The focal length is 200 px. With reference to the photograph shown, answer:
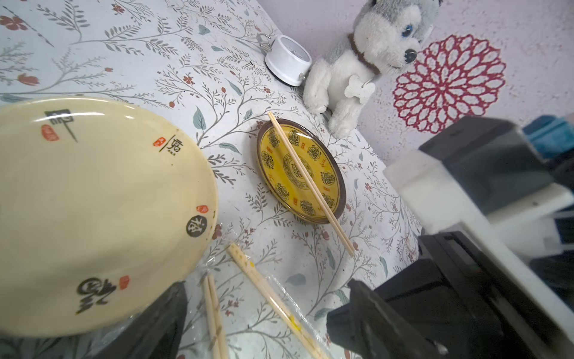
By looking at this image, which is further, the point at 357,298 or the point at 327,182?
the point at 327,182

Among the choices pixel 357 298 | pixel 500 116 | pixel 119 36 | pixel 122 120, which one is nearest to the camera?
pixel 357 298

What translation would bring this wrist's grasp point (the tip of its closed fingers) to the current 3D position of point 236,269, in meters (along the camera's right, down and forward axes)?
(-0.031, 0.023, 0.076)

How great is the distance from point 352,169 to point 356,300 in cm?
33.3

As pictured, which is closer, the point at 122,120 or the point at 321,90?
the point at 122,120

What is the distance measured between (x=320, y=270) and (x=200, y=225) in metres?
0.139

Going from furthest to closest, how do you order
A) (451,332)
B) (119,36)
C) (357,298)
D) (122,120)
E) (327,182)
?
(327,182) > (119,36) > (122,120) > (357,298) > (451,332)

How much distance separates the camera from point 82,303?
10.8 cm

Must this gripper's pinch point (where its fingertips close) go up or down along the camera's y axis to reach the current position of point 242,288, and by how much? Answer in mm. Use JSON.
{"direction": "down", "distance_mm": 35}

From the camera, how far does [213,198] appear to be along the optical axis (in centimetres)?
17.5

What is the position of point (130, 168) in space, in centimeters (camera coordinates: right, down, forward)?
(-11.3, -0.7, 16.0)

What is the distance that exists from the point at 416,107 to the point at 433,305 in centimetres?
47.8

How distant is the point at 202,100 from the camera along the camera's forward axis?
251 mm

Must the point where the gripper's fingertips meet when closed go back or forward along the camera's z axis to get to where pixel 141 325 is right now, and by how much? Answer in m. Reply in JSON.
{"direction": "back", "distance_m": 0.024}

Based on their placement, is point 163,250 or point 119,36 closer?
point 163,250

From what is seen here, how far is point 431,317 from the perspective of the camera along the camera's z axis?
2.71 inches

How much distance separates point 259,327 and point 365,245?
209mm

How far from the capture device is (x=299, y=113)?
383 millimetres

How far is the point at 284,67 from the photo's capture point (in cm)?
39.5

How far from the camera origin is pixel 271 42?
1.505 feet

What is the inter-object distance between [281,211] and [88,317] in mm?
168

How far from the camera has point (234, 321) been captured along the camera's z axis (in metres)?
0.152

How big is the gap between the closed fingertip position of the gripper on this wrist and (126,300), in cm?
8.9

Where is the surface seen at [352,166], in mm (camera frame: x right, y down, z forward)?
(158, -20, 397)

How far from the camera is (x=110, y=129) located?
0.159 m

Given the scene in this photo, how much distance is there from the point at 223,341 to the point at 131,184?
0.128 m

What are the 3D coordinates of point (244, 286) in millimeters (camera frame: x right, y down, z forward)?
(-24, 85, 168)
